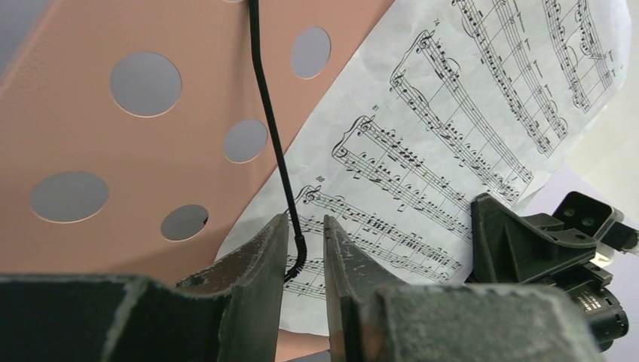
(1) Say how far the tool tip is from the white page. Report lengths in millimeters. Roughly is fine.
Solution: 89 mm
